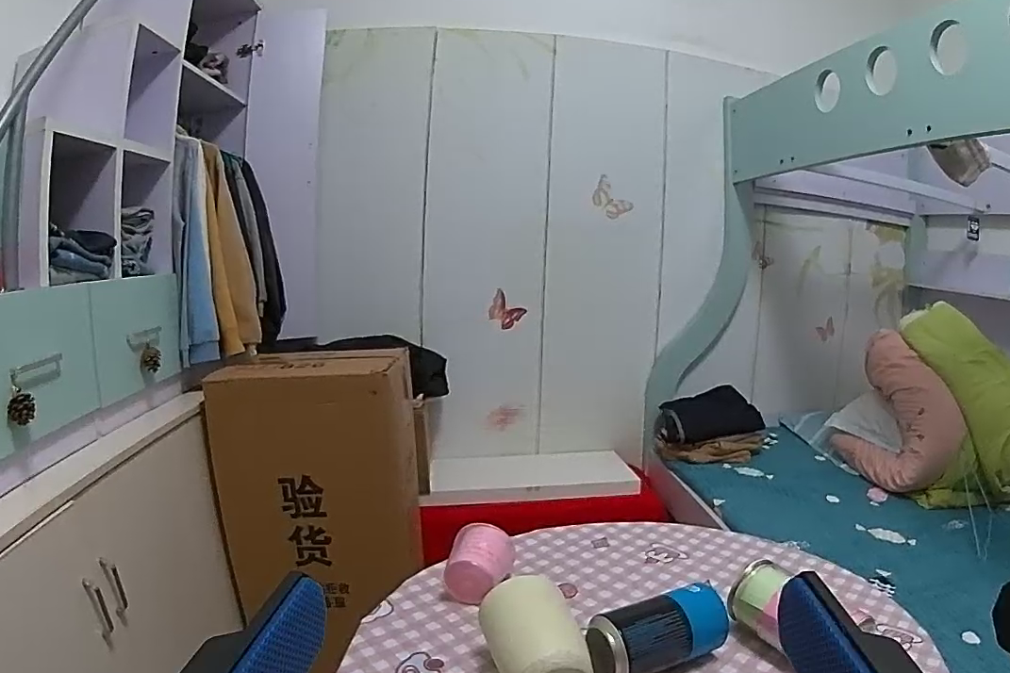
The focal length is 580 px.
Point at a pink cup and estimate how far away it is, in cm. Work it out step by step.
Location: (480, 562)
Edges: (466, 604), (493, 526)
Size in pixels = √((493 - 466)² + (604 - 526)²) = 83 px
Physical size ≈ 8.7 cm
Distance from the camera = focal length × physical size / size in pixels = 580 × 8.7 / 83 = 60.8 cm
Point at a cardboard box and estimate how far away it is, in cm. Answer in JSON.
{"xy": [312, 438], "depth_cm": 114.0}
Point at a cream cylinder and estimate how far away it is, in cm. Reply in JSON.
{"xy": [538, 647], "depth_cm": 40.7}
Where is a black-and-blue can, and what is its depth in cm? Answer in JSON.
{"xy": [657, 633], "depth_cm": 43.6}
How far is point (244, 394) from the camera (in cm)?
109.2
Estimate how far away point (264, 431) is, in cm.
111.9
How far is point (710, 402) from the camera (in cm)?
185.2
